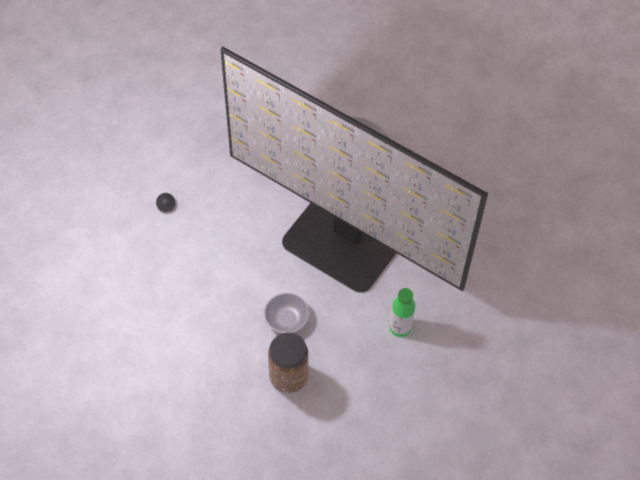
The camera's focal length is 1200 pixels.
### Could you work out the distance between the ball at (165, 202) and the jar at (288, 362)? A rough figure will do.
0.5 metres

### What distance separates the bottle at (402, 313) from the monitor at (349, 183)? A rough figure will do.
0.3 metres

